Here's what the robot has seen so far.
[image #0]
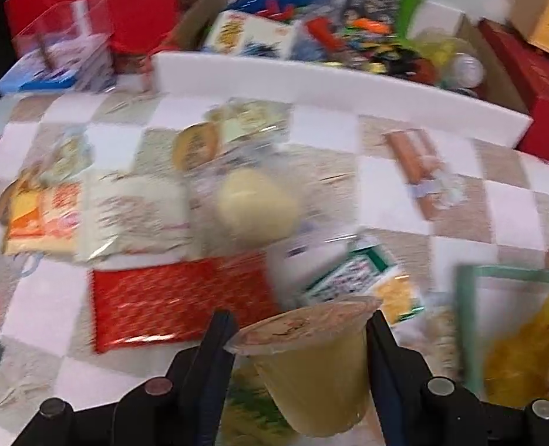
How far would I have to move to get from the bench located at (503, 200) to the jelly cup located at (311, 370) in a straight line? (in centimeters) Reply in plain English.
Approximately 28.8 cm.

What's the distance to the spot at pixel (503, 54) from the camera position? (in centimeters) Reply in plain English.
Close to 41.8 cm.

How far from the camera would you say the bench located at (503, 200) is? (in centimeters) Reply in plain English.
28.5 cm, roughly.

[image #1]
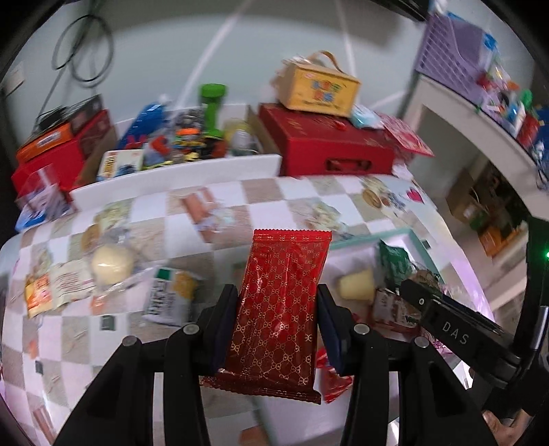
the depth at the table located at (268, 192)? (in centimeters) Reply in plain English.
33.8 cm.

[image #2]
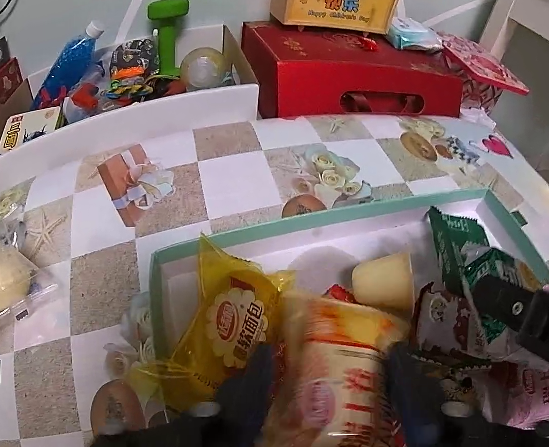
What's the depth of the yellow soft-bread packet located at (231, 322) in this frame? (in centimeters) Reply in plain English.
That's 14.8 cm.

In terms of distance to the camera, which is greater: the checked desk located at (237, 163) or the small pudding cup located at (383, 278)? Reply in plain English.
It would be the checked desk.

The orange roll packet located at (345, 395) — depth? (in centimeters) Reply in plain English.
9.2 cm or so.

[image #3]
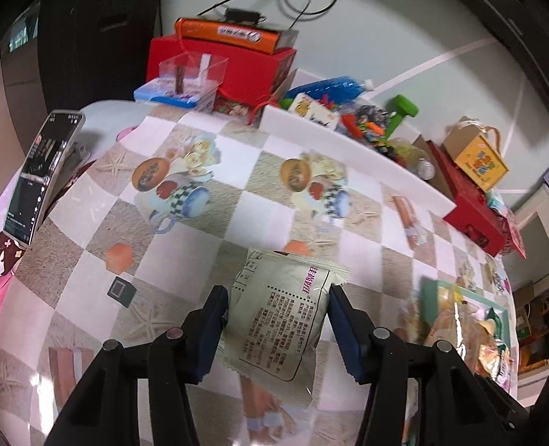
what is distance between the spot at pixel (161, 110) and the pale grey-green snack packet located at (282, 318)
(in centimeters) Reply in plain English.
My estimate is 32.3 cm.

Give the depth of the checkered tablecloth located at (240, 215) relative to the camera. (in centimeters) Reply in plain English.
23.1 cm.

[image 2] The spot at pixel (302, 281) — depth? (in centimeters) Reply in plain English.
The depth is 21.5 cm.

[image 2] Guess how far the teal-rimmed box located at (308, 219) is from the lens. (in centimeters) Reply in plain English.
The camera is 22.1 cm from the teal-rimmed box located at (308, 219).

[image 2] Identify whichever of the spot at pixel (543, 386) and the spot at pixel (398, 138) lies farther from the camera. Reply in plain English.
Farther: the spot at pixel (398, 138)

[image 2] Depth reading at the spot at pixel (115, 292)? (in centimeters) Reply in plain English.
Looks like 20.8 cm.

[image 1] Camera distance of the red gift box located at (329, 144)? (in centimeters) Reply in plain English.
I'd estimate 42.9 cm.

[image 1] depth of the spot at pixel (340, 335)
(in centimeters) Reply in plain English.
The depth is 7.5 cm.

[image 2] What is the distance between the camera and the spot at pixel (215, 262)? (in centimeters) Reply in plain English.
The spot at pixel (215, 262) sits about 17.6 cm away.

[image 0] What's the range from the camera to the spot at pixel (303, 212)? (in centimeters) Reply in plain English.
That's 23.0 cm.

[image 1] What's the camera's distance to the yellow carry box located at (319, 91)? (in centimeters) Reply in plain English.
Close to 45.6 cm.

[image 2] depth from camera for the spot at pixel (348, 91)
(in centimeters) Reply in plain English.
I'd estimate 41.5 cm.

